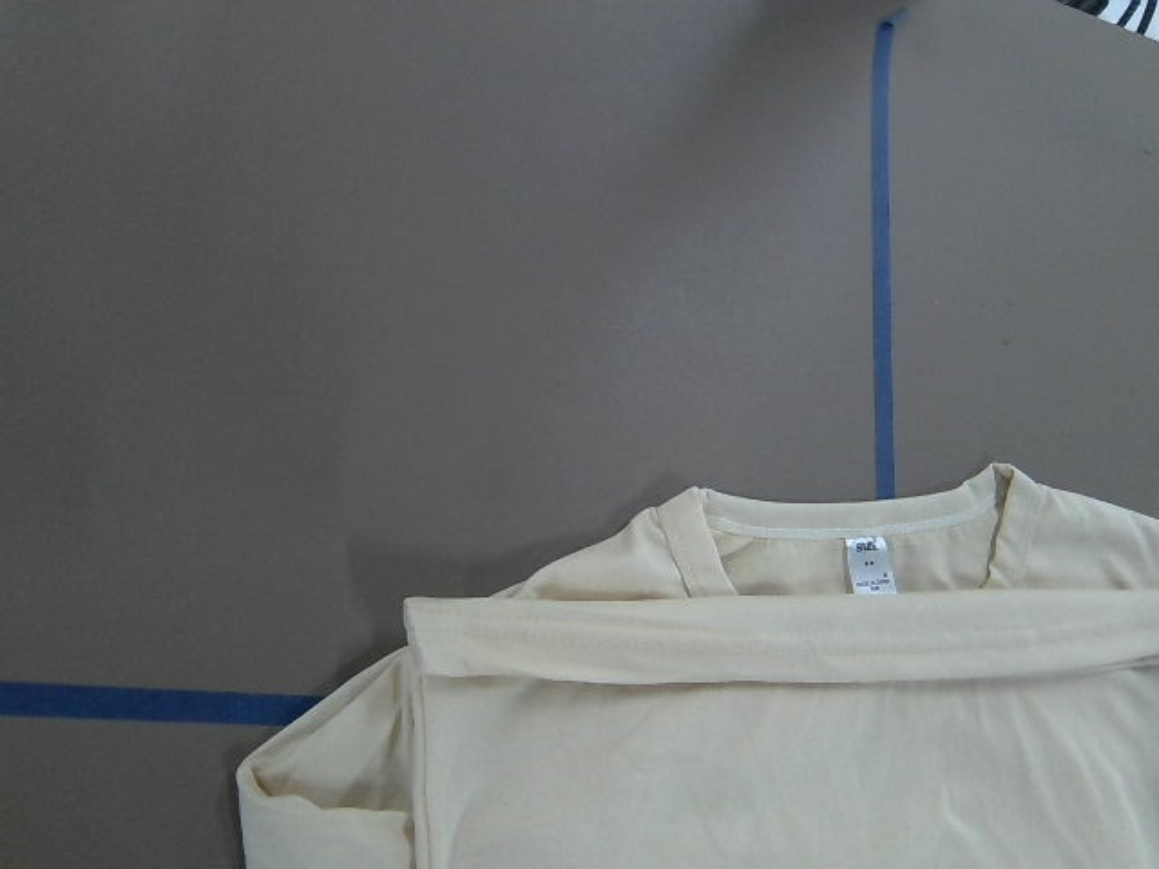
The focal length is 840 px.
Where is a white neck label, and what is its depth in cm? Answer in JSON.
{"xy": [866, 553], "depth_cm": 36.3}
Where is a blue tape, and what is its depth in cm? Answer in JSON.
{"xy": [22, 697], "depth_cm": 25.7}
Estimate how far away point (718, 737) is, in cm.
32.0
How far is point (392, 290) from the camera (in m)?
0.320
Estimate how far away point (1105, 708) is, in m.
0.384
